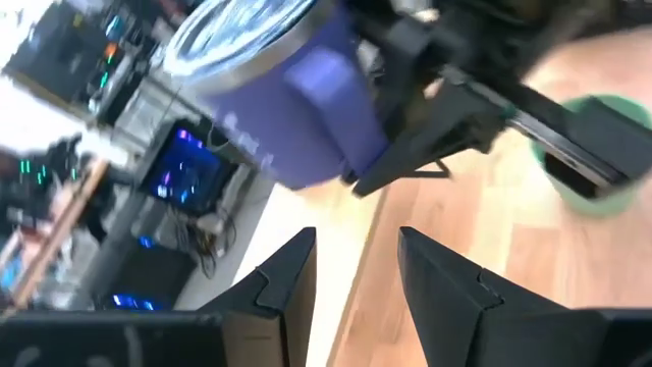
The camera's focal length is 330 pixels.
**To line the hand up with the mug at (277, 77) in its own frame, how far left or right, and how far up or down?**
left 34 mm; up 51 mm

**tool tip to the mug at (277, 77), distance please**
90 mm

